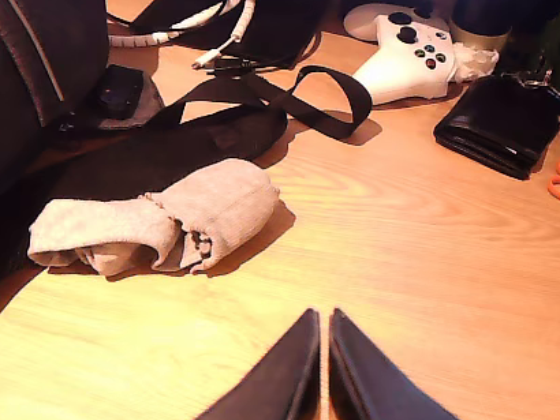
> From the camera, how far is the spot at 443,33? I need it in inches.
The depth is 24.6in.
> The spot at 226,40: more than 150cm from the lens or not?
No.
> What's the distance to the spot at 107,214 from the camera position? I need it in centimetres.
Estimated at 40.9cm.
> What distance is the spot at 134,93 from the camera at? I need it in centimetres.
I'd say 50.7cm.
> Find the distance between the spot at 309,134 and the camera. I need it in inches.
23.1in or so.
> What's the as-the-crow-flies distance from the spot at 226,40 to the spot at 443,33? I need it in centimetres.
That's roughly 22.4cm.
